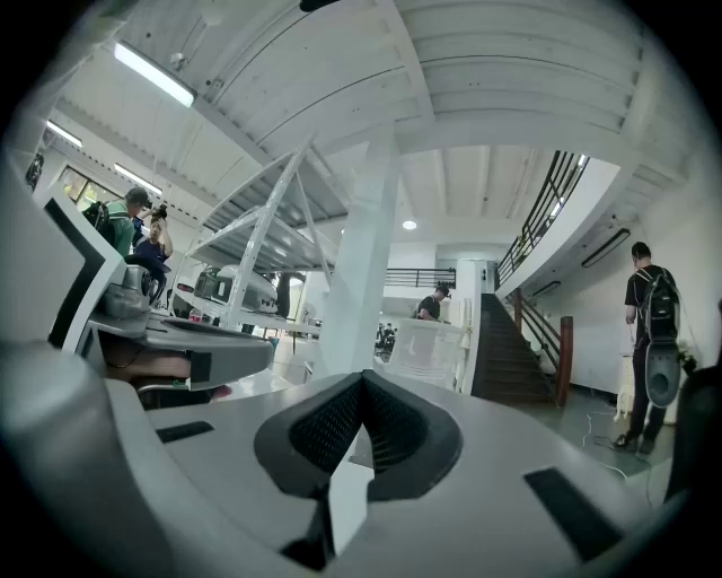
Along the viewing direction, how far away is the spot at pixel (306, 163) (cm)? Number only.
76.5
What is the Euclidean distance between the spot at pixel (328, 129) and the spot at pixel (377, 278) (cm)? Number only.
162.8
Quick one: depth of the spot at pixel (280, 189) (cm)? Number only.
59.2
